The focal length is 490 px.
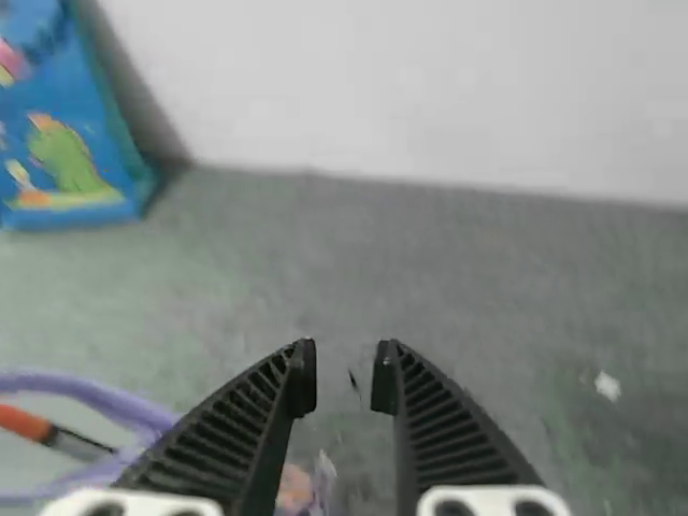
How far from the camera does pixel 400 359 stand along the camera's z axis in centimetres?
11.8

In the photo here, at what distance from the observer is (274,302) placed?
449 mm

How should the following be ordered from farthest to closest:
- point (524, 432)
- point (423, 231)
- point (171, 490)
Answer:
1. point (423, 231)
2. point (524, 432)
3. point (171, 490)

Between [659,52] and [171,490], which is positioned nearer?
[171,490]

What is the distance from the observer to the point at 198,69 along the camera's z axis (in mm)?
516

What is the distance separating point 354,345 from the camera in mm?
399

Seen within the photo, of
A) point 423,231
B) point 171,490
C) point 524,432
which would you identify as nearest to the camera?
point 171,490

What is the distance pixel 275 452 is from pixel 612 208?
0.394 meters

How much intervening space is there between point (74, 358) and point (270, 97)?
323mm

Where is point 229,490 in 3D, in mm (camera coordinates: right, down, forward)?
(-18, 38, 79)

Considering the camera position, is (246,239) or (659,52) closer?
(659,52)

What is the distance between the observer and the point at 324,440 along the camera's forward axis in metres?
0.358

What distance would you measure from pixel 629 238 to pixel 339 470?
11.20 inches

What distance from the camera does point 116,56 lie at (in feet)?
1.753

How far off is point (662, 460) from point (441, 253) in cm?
21.2

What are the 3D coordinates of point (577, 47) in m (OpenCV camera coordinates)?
(0.177, -0.153, 0.362)

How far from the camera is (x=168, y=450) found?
0.087 m

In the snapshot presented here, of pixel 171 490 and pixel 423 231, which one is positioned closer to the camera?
pixel 171 490

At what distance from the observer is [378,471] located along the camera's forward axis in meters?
0.336

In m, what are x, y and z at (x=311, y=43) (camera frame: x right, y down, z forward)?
(-0.025, -0.192, 0.446)

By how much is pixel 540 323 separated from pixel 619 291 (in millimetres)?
63

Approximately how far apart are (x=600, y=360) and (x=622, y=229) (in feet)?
0.380

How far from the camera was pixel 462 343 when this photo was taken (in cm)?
37.4
